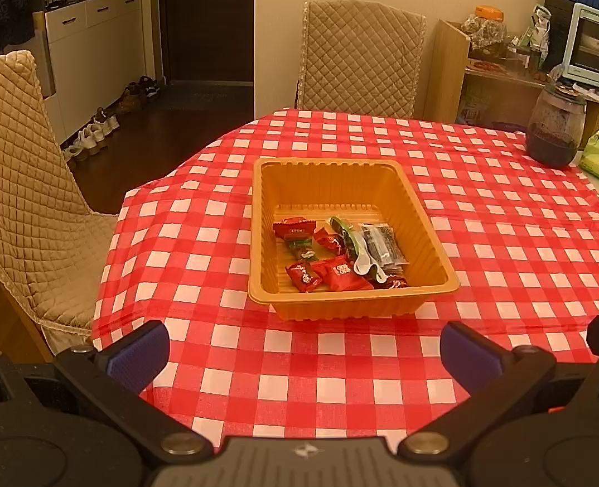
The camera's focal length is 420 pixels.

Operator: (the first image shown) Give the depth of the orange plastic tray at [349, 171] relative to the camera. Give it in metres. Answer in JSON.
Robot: {"answer_m": 0.593}
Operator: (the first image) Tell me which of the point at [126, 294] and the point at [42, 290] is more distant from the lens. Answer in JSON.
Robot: {"answer": "point at [42, 290]"}
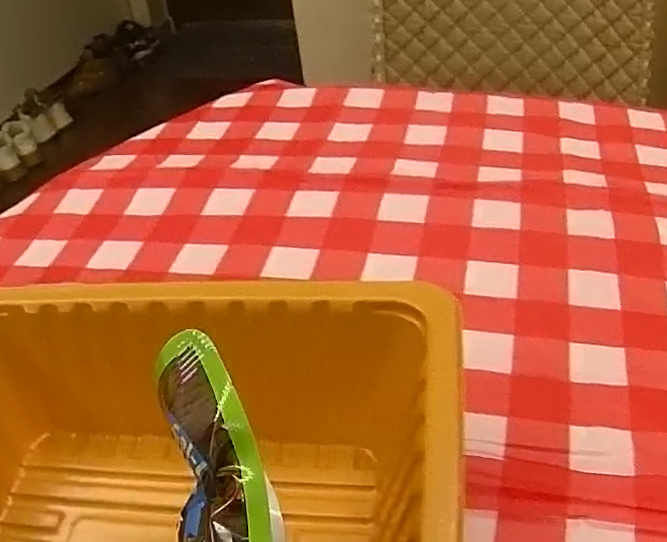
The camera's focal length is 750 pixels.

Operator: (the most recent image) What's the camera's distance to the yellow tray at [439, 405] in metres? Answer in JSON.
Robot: {"answer_m": 0.236}
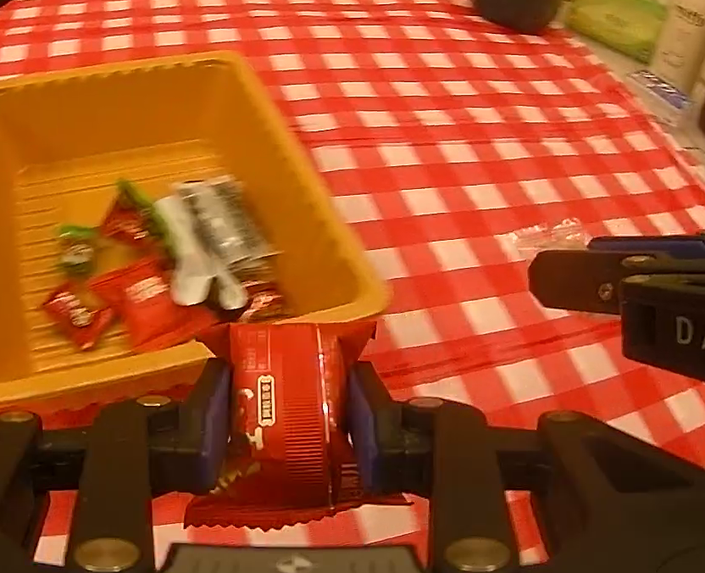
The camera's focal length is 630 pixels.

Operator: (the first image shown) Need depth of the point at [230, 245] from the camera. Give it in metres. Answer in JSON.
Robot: {"answer_m": 0.538}
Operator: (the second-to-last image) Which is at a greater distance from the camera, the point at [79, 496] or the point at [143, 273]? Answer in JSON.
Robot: {"answer": "point at [143, 273]"}
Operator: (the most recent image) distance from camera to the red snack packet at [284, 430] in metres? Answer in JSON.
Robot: {"answer_m": 0.132}
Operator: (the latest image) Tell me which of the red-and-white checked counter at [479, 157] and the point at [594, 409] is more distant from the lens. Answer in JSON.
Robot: {"answer": "red-and-white checked counter at [479, 157]"}
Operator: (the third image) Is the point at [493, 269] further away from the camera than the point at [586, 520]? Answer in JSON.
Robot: {"answer": true}
